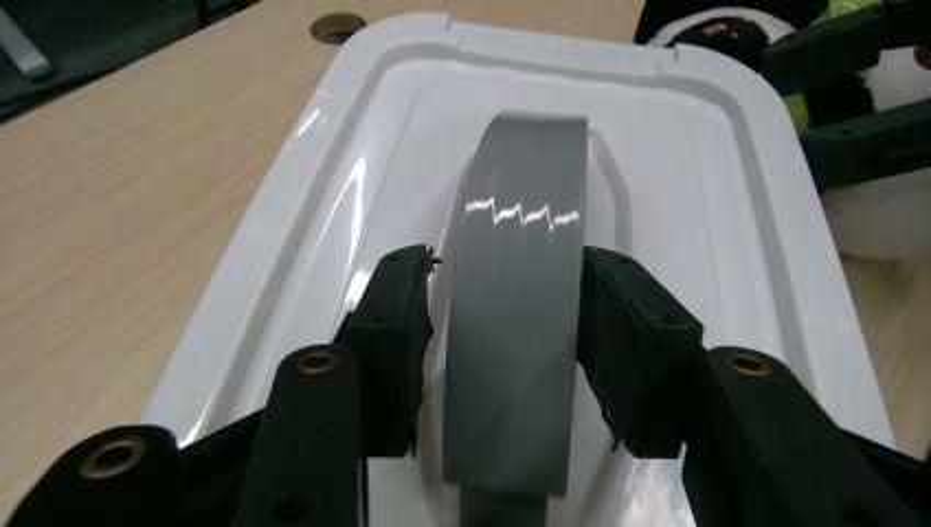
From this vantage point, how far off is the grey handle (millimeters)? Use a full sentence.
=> In this image, the depth of the grey handle is roughly 96 millimeters.
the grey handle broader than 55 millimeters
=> no
